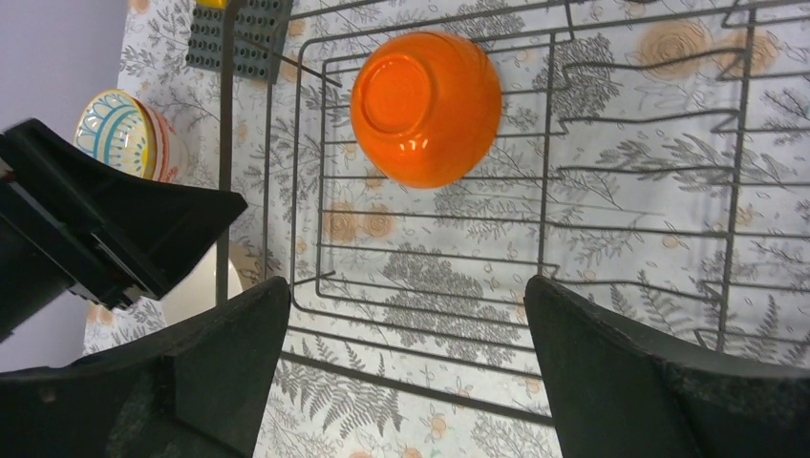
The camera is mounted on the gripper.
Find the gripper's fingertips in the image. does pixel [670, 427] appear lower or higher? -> lower
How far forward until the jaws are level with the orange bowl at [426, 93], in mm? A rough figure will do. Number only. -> 155
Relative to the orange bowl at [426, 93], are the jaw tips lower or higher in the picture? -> lower
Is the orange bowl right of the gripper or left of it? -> right
